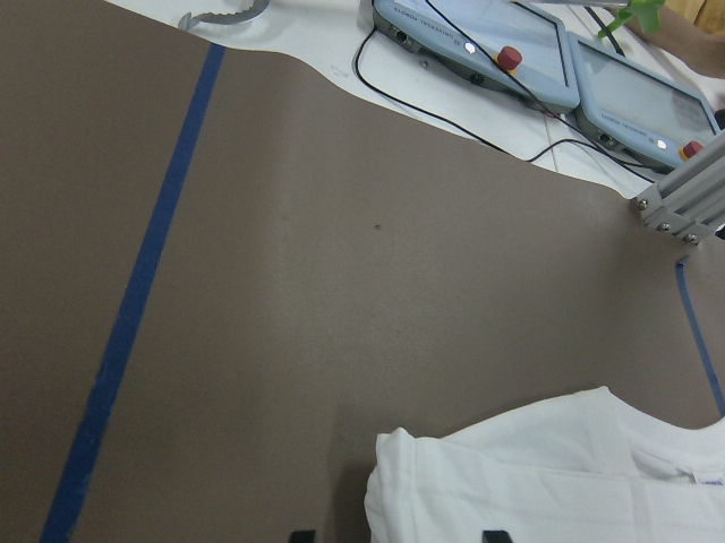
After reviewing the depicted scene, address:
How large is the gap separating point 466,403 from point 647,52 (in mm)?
990

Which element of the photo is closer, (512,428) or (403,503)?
(403,503)

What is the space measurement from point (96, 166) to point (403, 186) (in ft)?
0.612

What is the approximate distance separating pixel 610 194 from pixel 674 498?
25.2cm

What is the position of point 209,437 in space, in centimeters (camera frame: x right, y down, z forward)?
(-6.6, 6.9, 22.5)

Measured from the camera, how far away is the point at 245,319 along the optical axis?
26.0 centimetres

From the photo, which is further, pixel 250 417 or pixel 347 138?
pixel 347 138

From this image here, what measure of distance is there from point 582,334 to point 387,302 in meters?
0.146

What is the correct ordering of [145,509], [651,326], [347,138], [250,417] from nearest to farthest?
[145,509]
[250,417]
[347,138]
[651,326]

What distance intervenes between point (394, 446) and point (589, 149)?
59.6 centimetres

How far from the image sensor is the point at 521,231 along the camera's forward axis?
0.385 m

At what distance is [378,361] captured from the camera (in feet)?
0.917

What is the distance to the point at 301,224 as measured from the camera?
305 mm

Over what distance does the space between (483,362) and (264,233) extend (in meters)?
0.146

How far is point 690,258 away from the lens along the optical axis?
463 millimetres

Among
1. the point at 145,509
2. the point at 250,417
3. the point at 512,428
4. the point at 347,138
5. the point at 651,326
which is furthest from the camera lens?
the point at 651,326

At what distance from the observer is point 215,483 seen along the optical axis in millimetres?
216

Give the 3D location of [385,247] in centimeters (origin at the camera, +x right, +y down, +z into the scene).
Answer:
(1.4, -1.7, 32.3)

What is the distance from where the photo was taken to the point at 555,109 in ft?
2.280

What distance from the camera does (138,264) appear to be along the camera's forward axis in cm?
25.2

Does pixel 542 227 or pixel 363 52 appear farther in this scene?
pixel 363 52

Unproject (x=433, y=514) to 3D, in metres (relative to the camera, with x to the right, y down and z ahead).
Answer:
(0.033, 0.113, 0.247)

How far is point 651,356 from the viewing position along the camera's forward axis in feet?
1.224
